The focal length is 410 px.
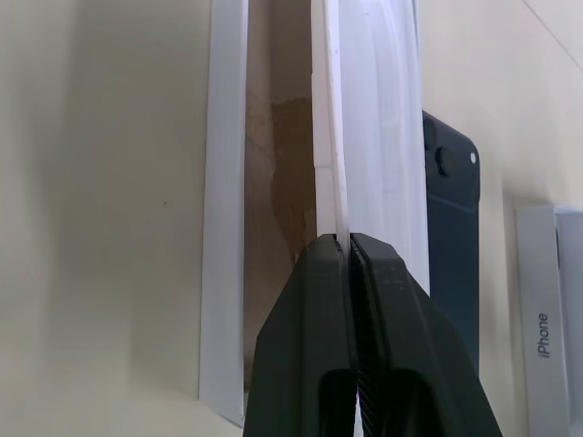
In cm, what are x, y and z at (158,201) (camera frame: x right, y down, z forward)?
(-3.6, -0.5, 11.2)

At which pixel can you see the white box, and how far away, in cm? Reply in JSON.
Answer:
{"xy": [224, 229], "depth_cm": 11.6}

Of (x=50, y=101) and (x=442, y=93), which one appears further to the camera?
(x=442, y=93)

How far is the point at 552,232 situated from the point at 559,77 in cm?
18.3

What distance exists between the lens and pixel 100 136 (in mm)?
103

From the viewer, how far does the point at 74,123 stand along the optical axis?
0.099 m

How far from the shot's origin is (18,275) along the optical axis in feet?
0.298

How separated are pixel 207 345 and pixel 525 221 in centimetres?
25.4

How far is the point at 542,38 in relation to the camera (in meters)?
0.338

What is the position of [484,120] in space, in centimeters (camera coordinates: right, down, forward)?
(12.5, -6.4, 25.5)

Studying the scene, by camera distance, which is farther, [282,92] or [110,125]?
[282,92]

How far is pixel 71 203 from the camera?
9.8cm

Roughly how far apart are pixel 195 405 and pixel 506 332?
0.227 m

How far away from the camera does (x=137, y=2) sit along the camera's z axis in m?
0.110

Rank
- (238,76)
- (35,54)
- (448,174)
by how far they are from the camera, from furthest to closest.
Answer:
(448,174), (238,76), (35,54)

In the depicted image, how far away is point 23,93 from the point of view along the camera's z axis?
93 millimetres

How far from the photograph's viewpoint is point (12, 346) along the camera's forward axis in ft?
0.294

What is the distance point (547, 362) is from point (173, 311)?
10.89 inches
